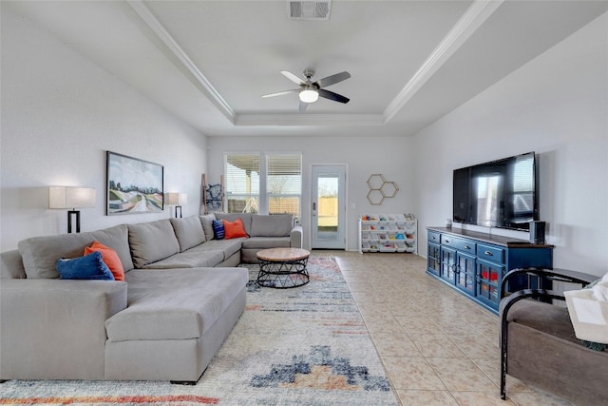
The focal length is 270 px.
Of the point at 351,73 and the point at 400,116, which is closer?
the point at 351,73

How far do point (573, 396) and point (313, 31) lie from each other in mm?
3309

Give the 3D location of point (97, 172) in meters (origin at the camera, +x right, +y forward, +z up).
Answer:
(-2.34, 3.08, 0.34)

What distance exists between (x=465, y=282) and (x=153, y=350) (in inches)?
135

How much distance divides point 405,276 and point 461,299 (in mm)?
1061

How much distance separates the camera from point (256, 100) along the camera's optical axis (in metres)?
4.67

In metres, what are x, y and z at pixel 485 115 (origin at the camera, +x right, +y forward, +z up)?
(2.42, 3.62, 1.16)

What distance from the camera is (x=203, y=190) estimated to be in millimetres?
6262

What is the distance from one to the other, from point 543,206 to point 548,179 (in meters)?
0.28

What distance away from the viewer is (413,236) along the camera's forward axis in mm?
6141

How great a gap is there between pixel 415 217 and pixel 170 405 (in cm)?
572

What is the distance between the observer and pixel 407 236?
617 cm

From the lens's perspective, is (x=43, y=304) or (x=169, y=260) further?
(x=169, y=260)

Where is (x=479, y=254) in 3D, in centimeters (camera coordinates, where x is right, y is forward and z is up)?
(203, 314, -59)

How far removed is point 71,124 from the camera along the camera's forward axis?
2721 millimetres

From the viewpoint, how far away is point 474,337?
2.39 metres

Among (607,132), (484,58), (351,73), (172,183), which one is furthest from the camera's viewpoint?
(172,183)

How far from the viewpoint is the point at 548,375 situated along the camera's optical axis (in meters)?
1.50

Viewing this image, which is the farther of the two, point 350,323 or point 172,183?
point 172,183

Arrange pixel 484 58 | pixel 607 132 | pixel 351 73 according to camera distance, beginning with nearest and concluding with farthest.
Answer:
pixel 607 132, pixel 484 58, pixel 351 73

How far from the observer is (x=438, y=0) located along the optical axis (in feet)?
7.48

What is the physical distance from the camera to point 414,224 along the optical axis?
20.1 ft

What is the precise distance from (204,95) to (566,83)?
411cm
